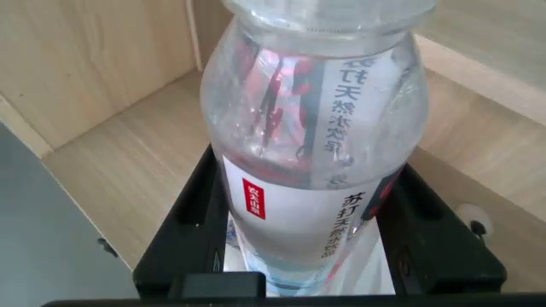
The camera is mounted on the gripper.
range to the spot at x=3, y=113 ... 0.39 meters
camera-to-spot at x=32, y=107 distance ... 0.42 meters
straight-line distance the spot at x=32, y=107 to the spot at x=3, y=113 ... 0.03 meters
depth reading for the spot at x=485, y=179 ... 0.43 meters
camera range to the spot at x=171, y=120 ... 0.52 meters
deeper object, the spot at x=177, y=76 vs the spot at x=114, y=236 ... the spot at x=177, y=76
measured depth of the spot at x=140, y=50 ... 0.50 meters
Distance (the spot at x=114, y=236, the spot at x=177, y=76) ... 0.34 meters
